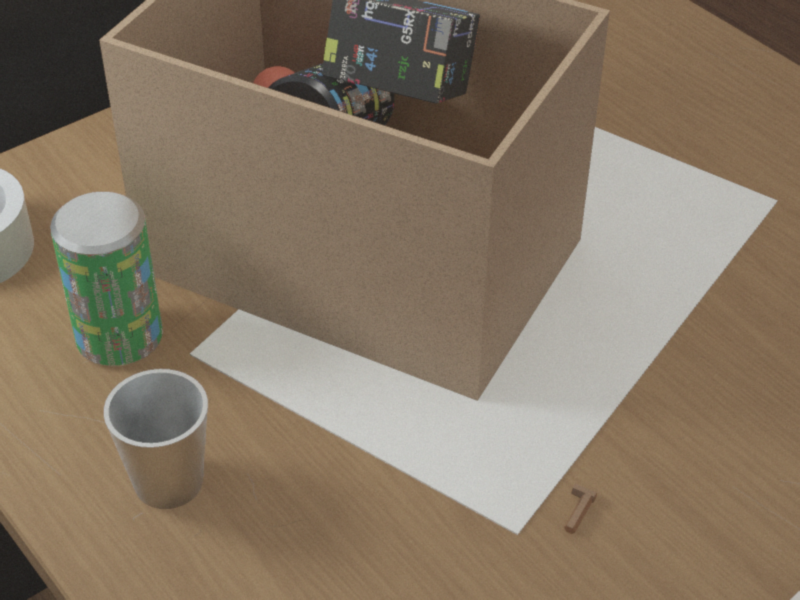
Determine whether point (x=71, y=191) or the box at (x=401, y=47) is closer to the camera. -> the box at (x=401, y=47)
What's the distance from my viewpoint to point (x=362, y=96)? Spell it out. -> forty-two inches
Distance from camera to the can at (x=108, y=278): does it exceed 64 inches? -> no
distance from the can at (x=108, y=278) to the box at (x=401, y=47)? Spell it out. -> ten inches
Compute the norm of the vector from the hex key at (x=580, y=507) to the cup at (x=158, y=420). Spell it out. -> twelve inches
Determine the distance from point (x=15, y=34) to point (x=421, y=226). Spell it out. -> twenty-four inches
Compare point (x=15, y=34) with point (x=433, y=30): which one is closer to the camera? -> point (x=433, y=30)
